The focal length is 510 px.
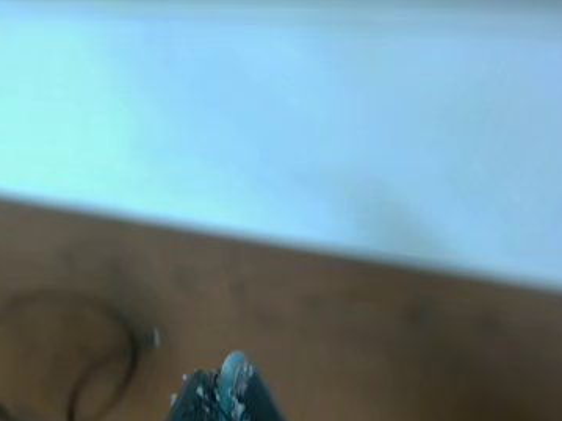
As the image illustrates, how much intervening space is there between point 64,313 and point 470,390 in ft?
1.768

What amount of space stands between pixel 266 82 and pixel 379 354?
0.366m

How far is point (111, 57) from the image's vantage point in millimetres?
636

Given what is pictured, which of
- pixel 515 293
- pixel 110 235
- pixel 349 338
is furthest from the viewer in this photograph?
pixel 110 235

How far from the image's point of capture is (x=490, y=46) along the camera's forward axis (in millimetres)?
540

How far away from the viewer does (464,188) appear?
0.660 metres

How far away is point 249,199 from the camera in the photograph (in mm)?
750

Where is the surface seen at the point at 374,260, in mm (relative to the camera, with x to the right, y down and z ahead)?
(135, 74, 768)

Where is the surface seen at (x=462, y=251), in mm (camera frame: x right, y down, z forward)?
(243, 56, 726)

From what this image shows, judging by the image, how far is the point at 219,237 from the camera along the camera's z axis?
0.802m

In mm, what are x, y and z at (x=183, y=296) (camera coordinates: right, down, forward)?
(-141, 124, 718)

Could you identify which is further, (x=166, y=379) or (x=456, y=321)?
(x=456, y=321)

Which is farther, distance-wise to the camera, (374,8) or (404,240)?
(404,240)

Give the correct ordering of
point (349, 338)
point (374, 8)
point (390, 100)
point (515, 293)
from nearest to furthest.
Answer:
point (374, 8) → point (390, 100) → point (349, 338) → point (515, 293)

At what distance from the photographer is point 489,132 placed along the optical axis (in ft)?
1.978

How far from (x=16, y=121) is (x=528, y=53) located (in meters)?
0.686

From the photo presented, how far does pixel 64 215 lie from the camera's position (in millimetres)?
839

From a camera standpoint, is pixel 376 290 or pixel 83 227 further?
pixel 83 227

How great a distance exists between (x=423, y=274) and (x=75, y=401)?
1.647 ft

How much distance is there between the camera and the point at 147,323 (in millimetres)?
683

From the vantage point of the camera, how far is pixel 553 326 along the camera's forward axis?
0.691 metres

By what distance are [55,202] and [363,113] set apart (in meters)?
0.559

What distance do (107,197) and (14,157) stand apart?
17.2 cm
